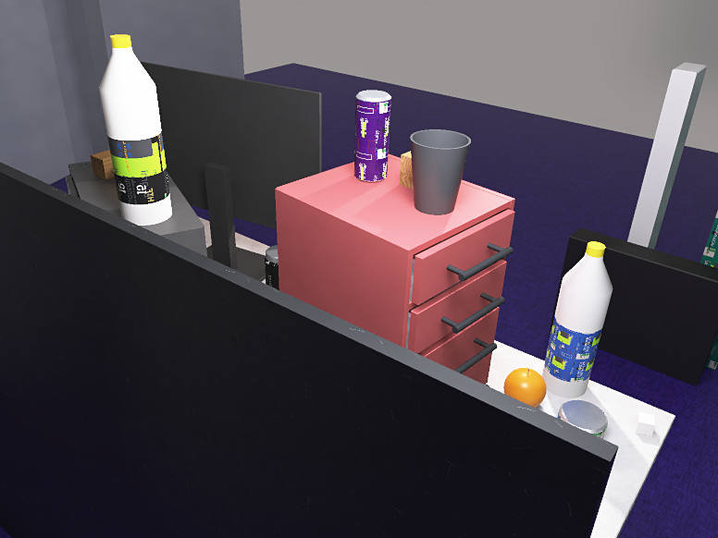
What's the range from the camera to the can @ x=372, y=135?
About 0.98 m.
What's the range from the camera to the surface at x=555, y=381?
About 1.24 m.
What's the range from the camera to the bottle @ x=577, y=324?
About 1.17 m.
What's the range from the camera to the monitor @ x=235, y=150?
About 1.47 m.
